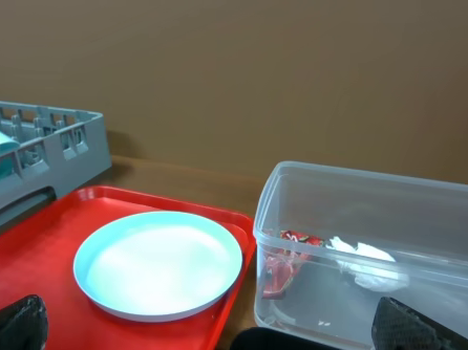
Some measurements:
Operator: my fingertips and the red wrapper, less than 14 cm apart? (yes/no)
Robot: no
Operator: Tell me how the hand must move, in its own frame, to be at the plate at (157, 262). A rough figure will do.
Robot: left 6 cm, then down 17 cm, then forward 25 cm
